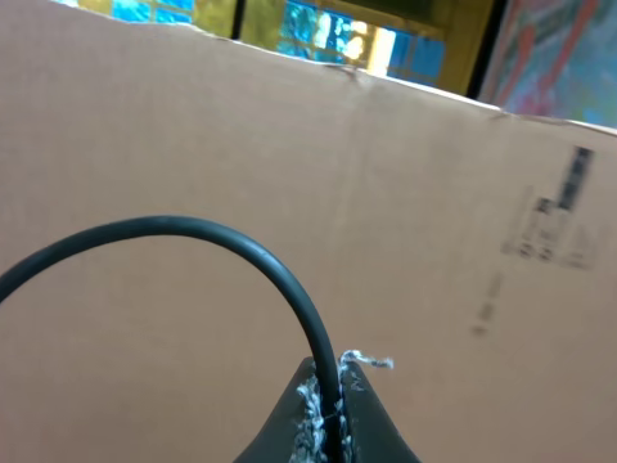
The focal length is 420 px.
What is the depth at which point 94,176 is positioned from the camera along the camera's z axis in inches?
14.77

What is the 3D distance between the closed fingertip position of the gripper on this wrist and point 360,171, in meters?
0.29

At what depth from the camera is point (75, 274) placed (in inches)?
15.55

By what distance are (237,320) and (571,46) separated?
55.44 inches

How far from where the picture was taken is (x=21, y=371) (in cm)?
42.3

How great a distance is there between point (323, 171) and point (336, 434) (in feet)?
1.00

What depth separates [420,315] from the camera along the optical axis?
410mm

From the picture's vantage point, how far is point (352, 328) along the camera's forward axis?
411 mm

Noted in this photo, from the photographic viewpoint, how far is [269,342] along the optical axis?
1.371 feet

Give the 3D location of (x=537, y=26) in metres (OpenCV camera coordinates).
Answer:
(0.853, -0.762, 1.484)

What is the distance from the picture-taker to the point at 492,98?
176.6cm

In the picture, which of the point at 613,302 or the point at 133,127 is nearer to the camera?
the point at 133,127

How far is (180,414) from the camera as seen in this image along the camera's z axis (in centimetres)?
43.9

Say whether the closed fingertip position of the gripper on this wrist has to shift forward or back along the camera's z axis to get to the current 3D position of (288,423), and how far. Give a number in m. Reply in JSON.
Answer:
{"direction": "back", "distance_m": 0.031}

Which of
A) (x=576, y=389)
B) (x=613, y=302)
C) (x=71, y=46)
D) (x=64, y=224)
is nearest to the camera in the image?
(x=71, y=46)

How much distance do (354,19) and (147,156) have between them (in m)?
3.05

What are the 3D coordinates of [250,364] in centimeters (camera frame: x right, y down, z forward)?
(-5.8, 13.4, 42.4)

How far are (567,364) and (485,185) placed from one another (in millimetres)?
231

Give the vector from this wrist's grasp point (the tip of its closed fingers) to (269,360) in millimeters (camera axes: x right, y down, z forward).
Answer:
(-44, 96, 329)

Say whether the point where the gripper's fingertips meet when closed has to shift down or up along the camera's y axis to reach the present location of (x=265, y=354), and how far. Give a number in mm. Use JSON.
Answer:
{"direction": "down", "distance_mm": 89}

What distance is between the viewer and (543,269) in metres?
0.40

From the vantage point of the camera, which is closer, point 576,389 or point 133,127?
point 133,127

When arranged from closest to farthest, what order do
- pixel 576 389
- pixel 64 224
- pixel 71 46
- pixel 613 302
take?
pixel 71 46
pixel 64 224
pixel 613 302
pixel 576 389

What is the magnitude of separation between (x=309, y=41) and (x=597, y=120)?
7.816ft

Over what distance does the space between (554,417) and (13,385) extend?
1.885 ft

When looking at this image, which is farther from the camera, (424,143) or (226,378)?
(226,378)

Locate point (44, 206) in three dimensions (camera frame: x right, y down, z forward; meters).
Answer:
(-0.233, -0.022, 0.383)
